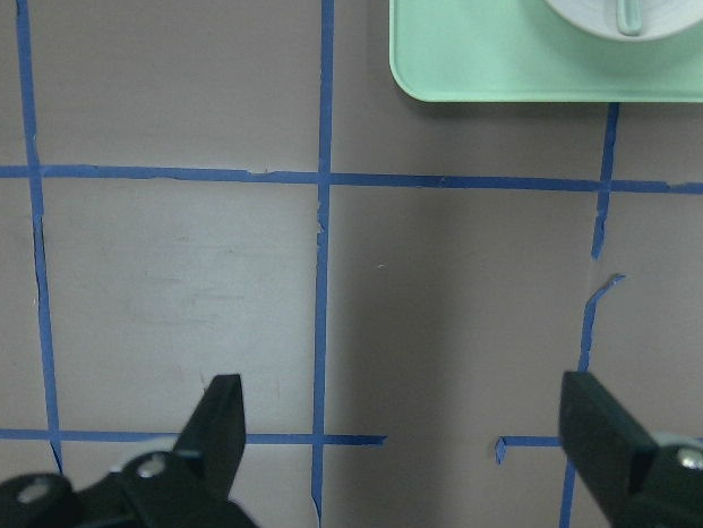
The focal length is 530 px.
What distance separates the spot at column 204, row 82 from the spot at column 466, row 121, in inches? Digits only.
8

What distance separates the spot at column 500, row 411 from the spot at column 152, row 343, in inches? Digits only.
13

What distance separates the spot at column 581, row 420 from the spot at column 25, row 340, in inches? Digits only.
19

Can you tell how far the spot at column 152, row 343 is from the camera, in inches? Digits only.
19

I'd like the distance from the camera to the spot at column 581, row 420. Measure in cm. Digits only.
13

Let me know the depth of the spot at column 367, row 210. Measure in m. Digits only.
0.45

